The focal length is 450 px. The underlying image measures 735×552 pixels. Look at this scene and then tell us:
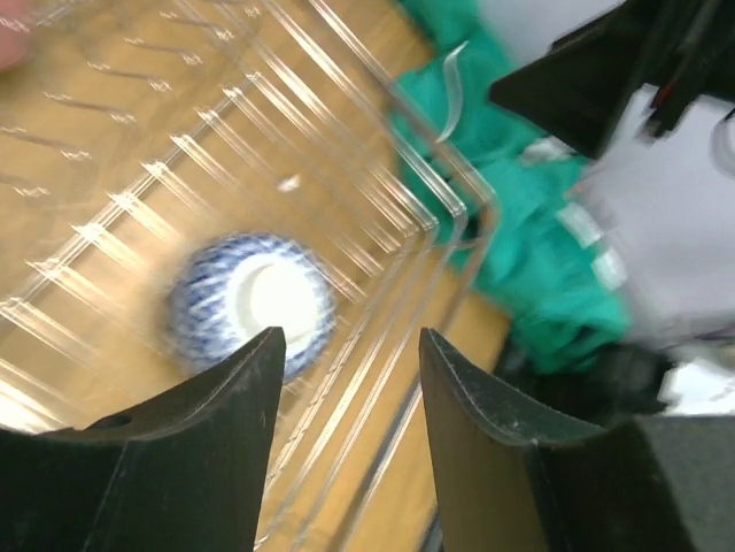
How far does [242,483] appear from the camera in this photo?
10.0 centimetres

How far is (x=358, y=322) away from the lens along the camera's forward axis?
15.77 inches

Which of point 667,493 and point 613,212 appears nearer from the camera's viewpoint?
point 667,493

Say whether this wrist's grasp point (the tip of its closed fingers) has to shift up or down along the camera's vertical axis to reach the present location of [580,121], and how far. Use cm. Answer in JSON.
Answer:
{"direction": "up", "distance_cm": 10.2}

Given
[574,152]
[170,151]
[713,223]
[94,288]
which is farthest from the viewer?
[713,223]

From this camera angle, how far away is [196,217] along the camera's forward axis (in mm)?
336

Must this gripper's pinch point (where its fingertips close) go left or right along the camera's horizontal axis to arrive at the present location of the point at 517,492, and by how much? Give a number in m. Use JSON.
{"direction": "right", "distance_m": 0.024}

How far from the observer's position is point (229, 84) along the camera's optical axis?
14.53 inches

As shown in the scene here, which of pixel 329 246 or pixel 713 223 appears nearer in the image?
pixel 329 246

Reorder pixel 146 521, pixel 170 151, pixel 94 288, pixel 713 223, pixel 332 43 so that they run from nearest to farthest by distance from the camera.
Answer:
pixel 146 521
pixel 94 288
pixel 170 151
pixel 332 43
pixel 713 223

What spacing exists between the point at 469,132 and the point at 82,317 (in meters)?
0.381

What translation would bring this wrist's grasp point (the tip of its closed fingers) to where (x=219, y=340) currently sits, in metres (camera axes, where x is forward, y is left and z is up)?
(0.112, 0.081, -0.016)

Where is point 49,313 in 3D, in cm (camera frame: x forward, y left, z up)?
(27.5, 19.8, -2.0)

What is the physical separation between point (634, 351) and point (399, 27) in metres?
0.416

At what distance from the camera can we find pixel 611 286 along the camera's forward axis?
470 millimetres

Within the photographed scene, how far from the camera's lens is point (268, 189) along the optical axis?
37.3 centimetres

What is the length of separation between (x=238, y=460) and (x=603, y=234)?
698 mm

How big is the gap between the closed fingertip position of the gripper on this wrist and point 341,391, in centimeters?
24.2

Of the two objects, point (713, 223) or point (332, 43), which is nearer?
point (332, 43)

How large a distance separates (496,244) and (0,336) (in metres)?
0.383

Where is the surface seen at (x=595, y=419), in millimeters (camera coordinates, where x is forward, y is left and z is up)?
(406, -205, -125)

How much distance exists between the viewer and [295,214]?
0.384m

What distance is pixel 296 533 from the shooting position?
338 mm

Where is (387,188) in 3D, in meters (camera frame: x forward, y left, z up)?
(0.446, -0.017, 0.092)

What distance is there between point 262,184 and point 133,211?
0.332 feet

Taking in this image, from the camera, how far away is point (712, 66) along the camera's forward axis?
0.667 ft

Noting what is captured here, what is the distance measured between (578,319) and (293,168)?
0.304 m
